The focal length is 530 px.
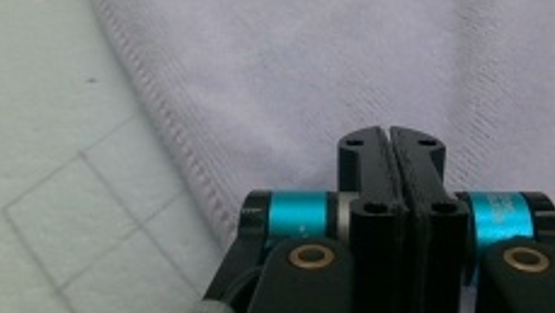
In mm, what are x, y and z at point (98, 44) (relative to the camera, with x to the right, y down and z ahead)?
(-46, -29, 142)

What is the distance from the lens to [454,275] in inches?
2.91

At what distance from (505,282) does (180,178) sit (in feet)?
0.252

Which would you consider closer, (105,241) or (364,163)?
(364,163)

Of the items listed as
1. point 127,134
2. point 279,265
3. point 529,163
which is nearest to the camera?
point 279,265

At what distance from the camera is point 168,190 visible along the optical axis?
0.120 m

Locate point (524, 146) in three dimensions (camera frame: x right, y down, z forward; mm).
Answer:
(58, -2, 118)

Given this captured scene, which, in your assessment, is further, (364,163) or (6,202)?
(6,202)

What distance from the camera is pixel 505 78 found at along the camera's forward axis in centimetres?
12.7

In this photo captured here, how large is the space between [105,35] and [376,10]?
0.072 meters

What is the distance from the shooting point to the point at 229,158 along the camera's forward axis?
0.122m

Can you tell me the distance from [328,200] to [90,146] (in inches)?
2.67

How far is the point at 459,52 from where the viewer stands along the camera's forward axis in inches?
5.20

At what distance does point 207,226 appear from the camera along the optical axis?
0.115 m

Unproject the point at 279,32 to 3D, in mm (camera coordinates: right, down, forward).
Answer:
(1, -33, 139)

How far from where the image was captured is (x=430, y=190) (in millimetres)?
79

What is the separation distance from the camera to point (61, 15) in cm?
14.8

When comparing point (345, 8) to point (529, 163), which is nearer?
point (529, 163)

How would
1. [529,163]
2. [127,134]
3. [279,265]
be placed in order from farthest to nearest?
[127,134], [529,163], [279,265]

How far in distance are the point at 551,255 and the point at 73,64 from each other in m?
0.119

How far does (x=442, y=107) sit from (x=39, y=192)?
9.4 centimetres

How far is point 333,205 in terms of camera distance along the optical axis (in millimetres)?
83

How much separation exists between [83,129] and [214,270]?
0.048 meters
